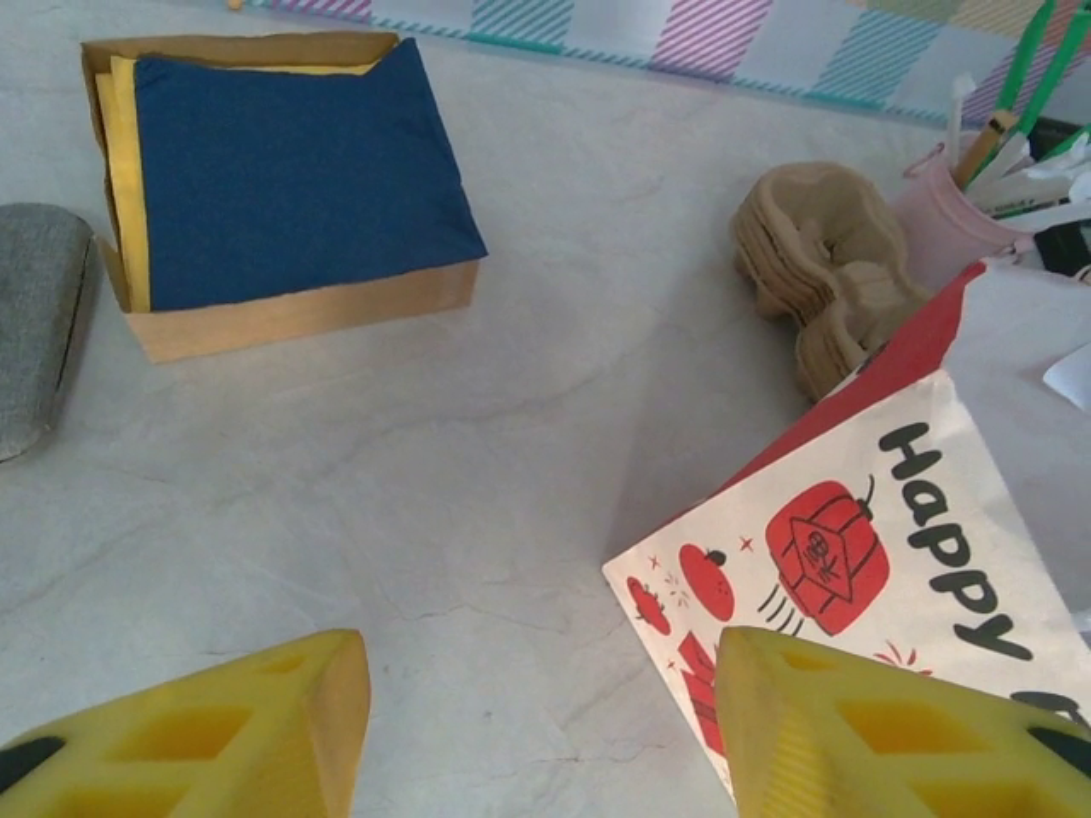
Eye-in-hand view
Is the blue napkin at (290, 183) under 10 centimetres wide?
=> No.
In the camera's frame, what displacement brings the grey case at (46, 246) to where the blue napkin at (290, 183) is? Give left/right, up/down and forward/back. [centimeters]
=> 12.1 right / 5.5 up / 5.7 forward
